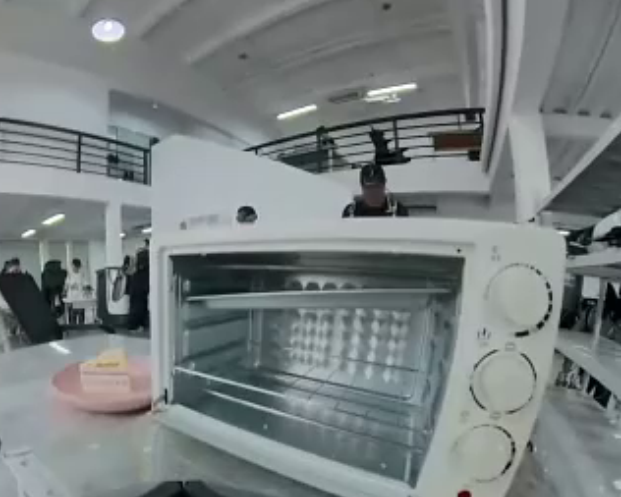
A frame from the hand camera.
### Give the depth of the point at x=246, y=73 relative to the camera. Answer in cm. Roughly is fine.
629 cm.

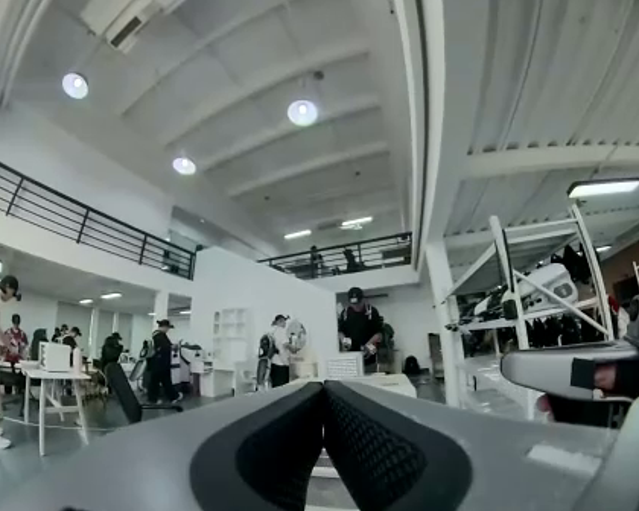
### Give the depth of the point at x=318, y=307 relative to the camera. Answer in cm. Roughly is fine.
464 cm.

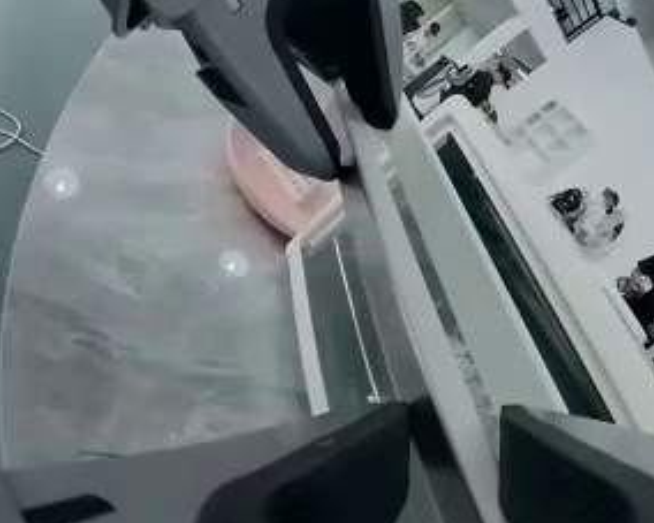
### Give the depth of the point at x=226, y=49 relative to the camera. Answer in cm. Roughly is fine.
12 cm.

